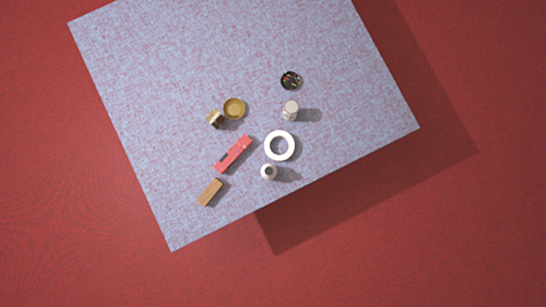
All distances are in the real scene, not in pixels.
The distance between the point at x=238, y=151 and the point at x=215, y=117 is 15.1 cm.
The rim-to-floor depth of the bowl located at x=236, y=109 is 2.0 cm.
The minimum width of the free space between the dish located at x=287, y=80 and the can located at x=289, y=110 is 6.7 cm.
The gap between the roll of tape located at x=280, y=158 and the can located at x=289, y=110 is 5.0 cm.
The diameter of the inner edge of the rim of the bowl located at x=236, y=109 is 8.2 cm.
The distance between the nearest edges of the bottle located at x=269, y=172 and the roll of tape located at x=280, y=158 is 2.1 cm.
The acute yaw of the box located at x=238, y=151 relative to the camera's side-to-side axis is 47°.
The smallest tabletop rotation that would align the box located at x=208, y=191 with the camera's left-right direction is 52°.
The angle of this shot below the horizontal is 85°.
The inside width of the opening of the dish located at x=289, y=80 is 7.0 cm.
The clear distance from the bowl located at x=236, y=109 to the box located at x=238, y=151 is 6.7 cm.
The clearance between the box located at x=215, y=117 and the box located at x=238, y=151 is 9.6 cm.
